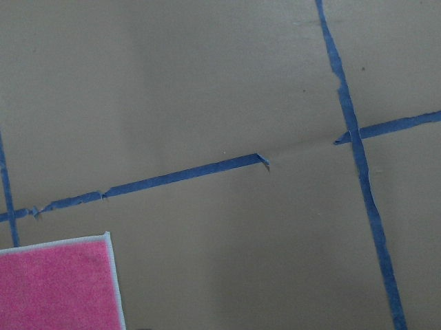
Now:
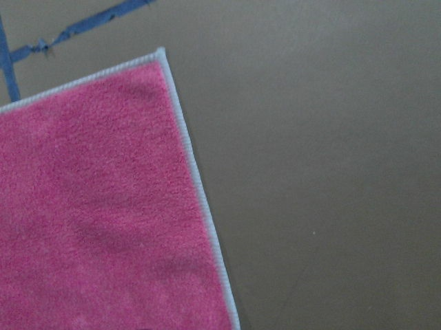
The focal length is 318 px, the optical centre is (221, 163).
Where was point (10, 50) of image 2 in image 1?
[14, 209]
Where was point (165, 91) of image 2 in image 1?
[107, 262]
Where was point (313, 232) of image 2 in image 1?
out of view
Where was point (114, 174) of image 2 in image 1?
[73, 309]
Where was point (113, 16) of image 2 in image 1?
[80, 202]
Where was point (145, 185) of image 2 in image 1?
[91, 321]
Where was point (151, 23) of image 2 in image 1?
[103, 213]
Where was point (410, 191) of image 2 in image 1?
out of view
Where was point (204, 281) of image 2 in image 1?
out of view
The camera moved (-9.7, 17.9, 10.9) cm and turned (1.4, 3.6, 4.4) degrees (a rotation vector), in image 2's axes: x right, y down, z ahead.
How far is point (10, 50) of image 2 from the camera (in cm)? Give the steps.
Same point in image 1: (14, 209)
Lens distortion: small
With the camera's turn undone = (14, 209) rotated by (-1.4, -3.6, -4.4) degrees = (-12, 237)
Disparity in y = 237 − 50 = 187 px
Pixels from centre = 237 − 163 = 74 px
Depth = (focal length × move down − pixels from centre × move ahead) / disparity = (318 × 17.9 − 74 × 10.9) / 187 = (5692.2 − 806.6) / 187 = 4885.6 / 187 = 26.1 cm
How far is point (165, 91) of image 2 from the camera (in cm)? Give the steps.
Same point in image 1: (107, 262)
Lens distortion: small
With the camera's turn undone = (107, 262) rotated by (-1.4, -3.6, -4.4) degrees = (91, 283)
Disparity in y = 283 − 91 = 192 px
Pixels from centre = 283 − 163 = 120 px
Depth = (focal length × move down − pixels from centre × move ahead) / disparity = (318 × 17.9 − 120 × 10.9) / 192 = (5692.2 − 1308) / 192 = 4384.2 / 192 = 22.8 cm
